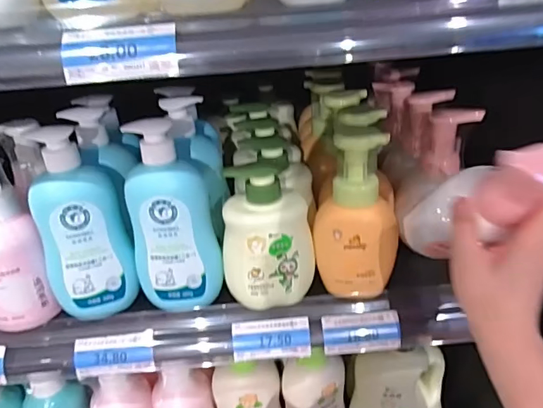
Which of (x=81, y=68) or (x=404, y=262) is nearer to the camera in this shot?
(x=81, y=68)

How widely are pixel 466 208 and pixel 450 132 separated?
0.602 ft

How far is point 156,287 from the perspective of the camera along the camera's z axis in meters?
0.490

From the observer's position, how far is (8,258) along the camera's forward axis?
47.0cm

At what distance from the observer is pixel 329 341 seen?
19.24 inches

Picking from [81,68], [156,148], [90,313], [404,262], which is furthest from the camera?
[404,262]

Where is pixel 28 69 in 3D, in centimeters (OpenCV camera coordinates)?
(-19.0, -10.5, 36.9)

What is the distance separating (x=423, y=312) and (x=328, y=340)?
5.99 inches

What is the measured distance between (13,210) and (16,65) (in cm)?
17.1

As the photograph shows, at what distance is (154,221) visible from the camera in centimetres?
45.4

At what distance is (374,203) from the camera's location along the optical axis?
0.475 metres

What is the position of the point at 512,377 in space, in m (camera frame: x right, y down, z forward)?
(0.168, 0.121, 0.329)

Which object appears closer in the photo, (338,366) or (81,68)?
(81,68)

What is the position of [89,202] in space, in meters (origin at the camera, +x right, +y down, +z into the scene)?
(-0.176, -0.002, 0.455)

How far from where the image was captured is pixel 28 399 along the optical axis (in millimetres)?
594

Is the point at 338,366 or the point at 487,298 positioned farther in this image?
the point at 338,366

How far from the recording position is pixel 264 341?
48.5 cm

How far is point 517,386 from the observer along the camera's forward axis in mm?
327

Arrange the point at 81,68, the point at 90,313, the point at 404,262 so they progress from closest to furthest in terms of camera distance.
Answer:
1. the point at 81,68
2. the point at 90,313
3. the point at 404,262

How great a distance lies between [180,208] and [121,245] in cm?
8.5

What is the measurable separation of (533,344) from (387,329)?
16.8cm

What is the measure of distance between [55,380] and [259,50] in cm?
49.4

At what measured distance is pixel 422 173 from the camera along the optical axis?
541 millimetres
